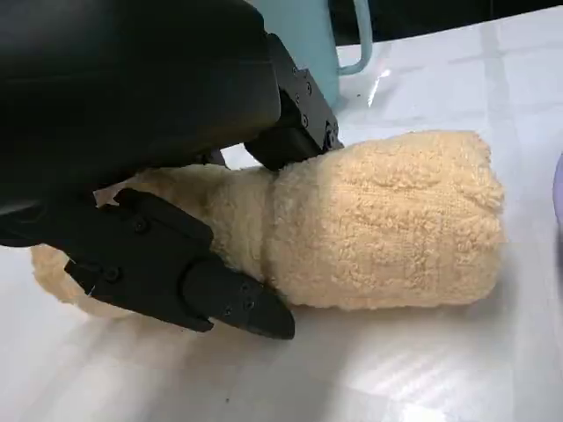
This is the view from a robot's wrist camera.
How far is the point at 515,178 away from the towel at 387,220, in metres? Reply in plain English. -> I'd say 0.095 m.
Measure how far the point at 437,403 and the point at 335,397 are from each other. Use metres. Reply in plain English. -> 0.032 m or so.
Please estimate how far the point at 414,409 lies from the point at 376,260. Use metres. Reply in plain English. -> 0.048 m
